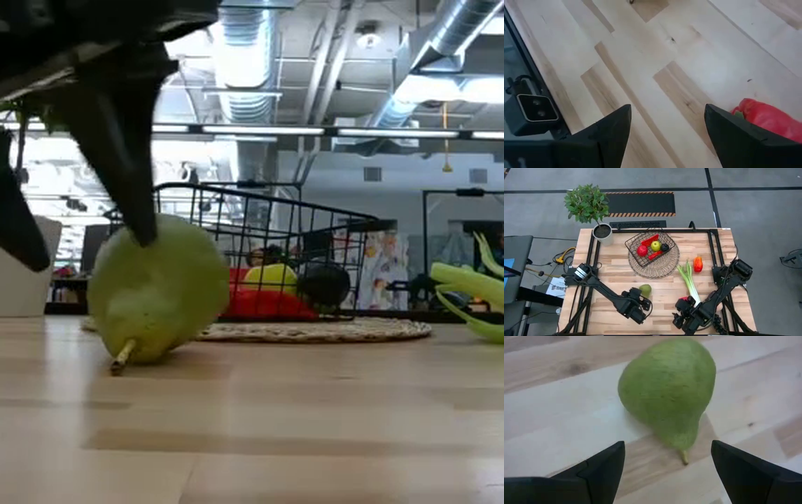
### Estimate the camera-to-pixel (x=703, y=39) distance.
210 millimetres.

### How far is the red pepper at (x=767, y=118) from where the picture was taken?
128 millimetres.

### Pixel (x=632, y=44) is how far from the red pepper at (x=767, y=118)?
187 millimetres.

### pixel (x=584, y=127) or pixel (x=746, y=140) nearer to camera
Pixel (x=746, y=140).

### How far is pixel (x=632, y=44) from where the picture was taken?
230 millimetres.

